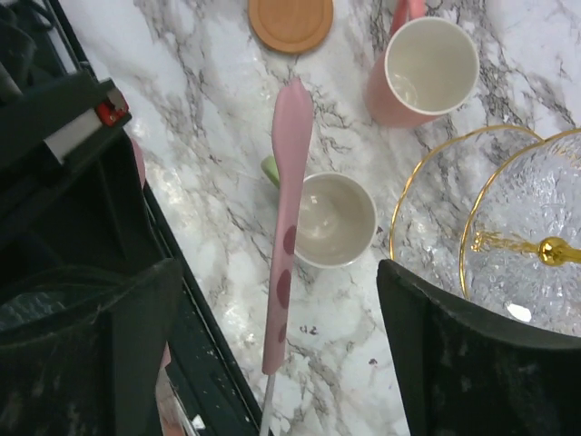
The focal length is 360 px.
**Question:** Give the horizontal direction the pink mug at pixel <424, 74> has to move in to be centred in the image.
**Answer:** left

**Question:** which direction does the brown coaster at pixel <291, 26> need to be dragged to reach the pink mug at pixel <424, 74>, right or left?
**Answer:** right

